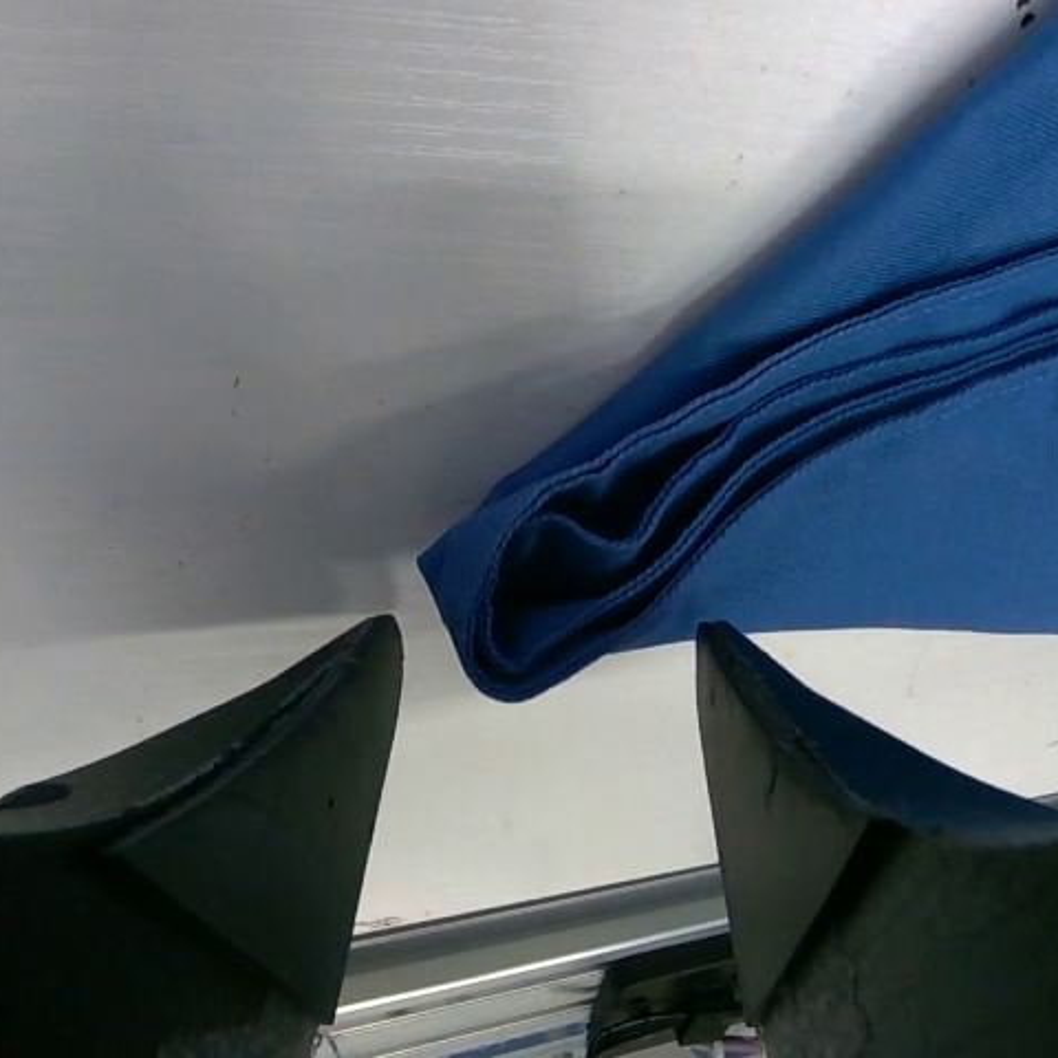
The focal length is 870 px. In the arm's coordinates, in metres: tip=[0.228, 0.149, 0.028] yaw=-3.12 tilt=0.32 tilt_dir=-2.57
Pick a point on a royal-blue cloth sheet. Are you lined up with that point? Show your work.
Royal-blue cloth sheet: at (937, 441)
Going straight down, the gripper lands at: (547, 629)
Offset right in the picture: about 0.077 m
Offset up in the picture: about 0.018 m
Picture right, in the arm's axes = (cos(yaw), sin(yaw)) = (cos(-3.12), sin(-3.12)) = (-1.000, -0.022)
Picture up, in the arm's axes = (-sin(yaw), cos(yaw)) = (0.022, -1.000)
Move = offset right * picture right + offset up * picture up = 0.077 * (-1.000, -0.022) + 0.018 * (0.022, -1.000) = (-0.077, -0.020) m
New position = tip + move = (0.228, 0.149) + (-0.077, -0.020) = (0.151, 0.129) m
Distance to move = sqrt((-0.077)^2 + (-0.020)^2) = 0.080 m
Lined up (within 0.02 m)? 0.080 >= 0.02, so no
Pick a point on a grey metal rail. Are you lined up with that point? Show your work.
Grey metal rail: at (508, 944)
Going straight down, the gripper lands at: (547, 629)
Offset right in the picture: about -0.014 m
Offset up in the picture: about -0.157 m
Picture right, in the arm's axes = (cos(yaw), sin(yaw)) = (cos(-3.12), sin(-3.12)) = (-1.000, -0.022)
Picture up, in the arm's axes = (-sin(yaw), cos(yaw)) = (0.022, -1.000)
Move = offset right * picture right + offset up * picture up = -0.014 * (-1.000, -0.022) + (-0.157) * (0.022, -1.000) = (0.011, 0.157) m
New position = tip + move = (0.228, 0.149) + (0.011, 0.157) = (0.239, 0.306) m
Distance to move = sqrt(0.011^2 + 0.157^2) = 0.157 m
Lined up (within 0.02 m)? 0.157 >= 0.02, so no
